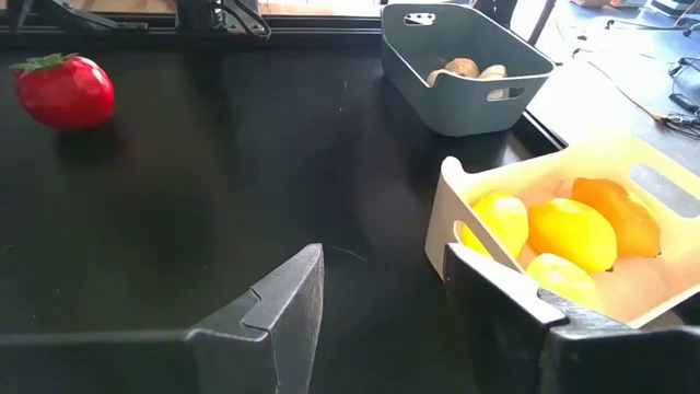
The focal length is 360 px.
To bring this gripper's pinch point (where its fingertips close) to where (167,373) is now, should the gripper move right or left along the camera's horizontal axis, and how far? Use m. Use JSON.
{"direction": "left", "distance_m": 0.029}

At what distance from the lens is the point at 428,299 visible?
25.8 cm

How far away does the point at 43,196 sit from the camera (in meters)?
0.279

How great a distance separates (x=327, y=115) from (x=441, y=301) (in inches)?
9.57

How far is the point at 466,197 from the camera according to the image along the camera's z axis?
27.8 cm

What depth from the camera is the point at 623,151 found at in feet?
0.986

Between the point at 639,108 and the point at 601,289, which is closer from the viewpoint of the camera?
the point at 601,289

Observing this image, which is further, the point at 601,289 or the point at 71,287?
the point at 601,289

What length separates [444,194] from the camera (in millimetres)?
234

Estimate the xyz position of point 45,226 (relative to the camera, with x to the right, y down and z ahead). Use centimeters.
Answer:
(-23.3, 2.1, 26.2)

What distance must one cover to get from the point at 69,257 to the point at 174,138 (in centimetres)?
14.3

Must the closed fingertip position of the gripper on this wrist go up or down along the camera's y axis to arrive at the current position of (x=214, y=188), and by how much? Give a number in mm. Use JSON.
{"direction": "up", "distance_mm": 26}

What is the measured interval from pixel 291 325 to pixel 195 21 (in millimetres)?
519

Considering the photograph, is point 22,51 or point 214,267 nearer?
point 214,267

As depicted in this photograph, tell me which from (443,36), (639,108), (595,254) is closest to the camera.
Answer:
(595,254)

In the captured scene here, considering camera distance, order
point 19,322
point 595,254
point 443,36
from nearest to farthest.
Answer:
point 19,322 → point 595,254 → point 443,36

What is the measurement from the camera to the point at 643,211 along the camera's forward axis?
0.277 metres

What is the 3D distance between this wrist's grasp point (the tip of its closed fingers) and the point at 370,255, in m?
0.171

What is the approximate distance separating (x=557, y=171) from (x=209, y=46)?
456 mm

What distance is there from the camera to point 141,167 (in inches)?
12.35

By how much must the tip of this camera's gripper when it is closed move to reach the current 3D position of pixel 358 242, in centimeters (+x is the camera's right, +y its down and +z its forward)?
(-1.0, 1.8, 17.6)

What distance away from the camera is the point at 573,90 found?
2.470 m

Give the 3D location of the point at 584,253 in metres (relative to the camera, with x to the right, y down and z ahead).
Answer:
(0.165, 0.041, 0.256)

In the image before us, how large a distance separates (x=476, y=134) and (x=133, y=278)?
0.353m

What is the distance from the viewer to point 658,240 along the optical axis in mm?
276

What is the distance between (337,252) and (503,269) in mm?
200

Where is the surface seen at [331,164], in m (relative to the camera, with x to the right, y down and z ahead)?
(-0.025, -0.032, 0.346)
